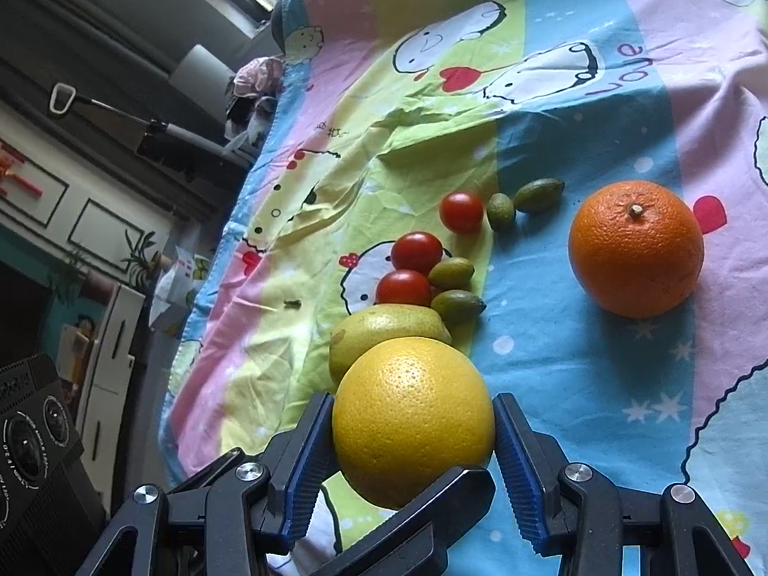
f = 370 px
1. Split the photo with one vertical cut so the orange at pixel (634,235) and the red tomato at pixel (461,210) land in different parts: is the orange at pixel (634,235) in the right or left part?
Right.
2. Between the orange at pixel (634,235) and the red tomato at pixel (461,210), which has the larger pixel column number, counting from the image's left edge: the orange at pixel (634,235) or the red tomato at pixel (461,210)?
The orange.
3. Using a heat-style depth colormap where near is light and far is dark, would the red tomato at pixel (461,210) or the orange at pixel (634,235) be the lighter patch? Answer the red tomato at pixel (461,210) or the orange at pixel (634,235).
The orange.
